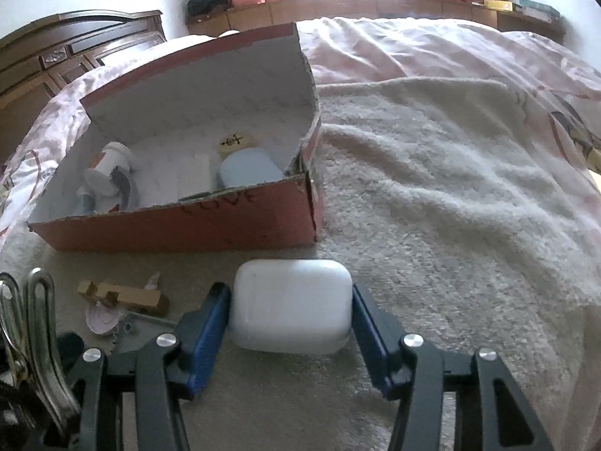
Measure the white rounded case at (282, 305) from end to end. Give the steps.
Real size ≈ 5.1 cm
Endpoints: (230, 303), (352, 309)
Apparent size = √((352 − 230)² + (309 − 303)²) = 122 px
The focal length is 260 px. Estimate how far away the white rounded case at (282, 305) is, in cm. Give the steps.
Depth = focal length × real size ÷ apparent size = 260 × 5.1 ÷ 122 = 10.9 cm
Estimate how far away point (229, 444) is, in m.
0.093
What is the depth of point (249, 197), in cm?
12.2
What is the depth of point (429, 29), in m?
0.346
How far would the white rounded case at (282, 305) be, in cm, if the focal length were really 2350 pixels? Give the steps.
Depth = focal length × real size ÷ apparent size = 2350 × 5.1 ÷ 122 = 98.2 cm
